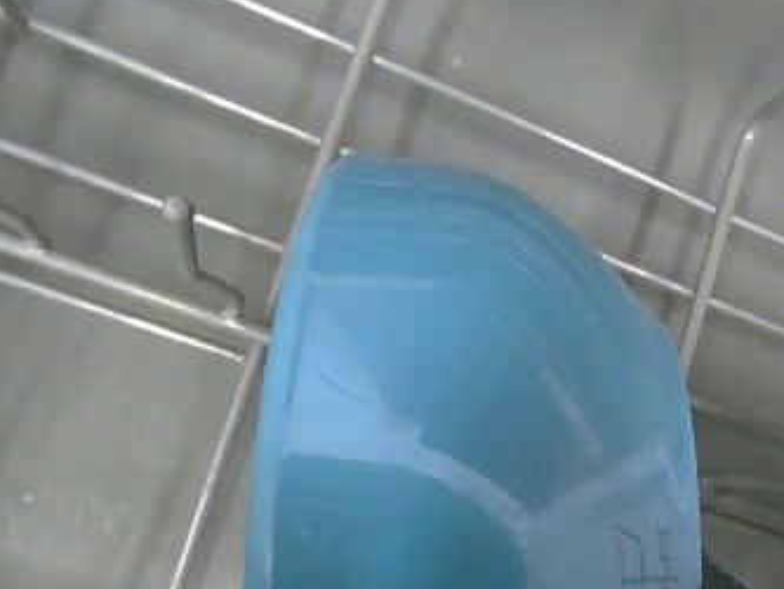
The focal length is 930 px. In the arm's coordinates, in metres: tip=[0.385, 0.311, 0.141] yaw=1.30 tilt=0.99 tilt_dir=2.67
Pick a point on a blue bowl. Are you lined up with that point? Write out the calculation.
Blue bowl: pixel (472, 545)
Spot straight below the gripper: (385, 514)
Error right in the image ≈ -0.020 m, ignoring height (the point only appears right of the landing spot because of the viewpoint)
Error up in the image ≈ 0.003 m
Image right, in the arm's axes = (cos(yaw), sin(yaw)) = (cos(1.30), sin(1.30)) = (0.267, 0.964)
Image up, in the arm's axes = (-sin(yaw), cos(yaw)) = (-0.964, 0.267)
Move = error right × image right + error up × image up = -0.020 × (0.267, 0.964) + 0.003 × (-0.964, 0.267) = (-0.008, -0.018) m
New position = tip + move = (0.385, 0.311) + (-0.008, -0.018) = (0.377, 0.293) m
Length of the move = √((-0.008)² + (-0.018)²) = 0.01970 m
Lined up (within 0.02 m)? 0.01970 < 0.02, so yes
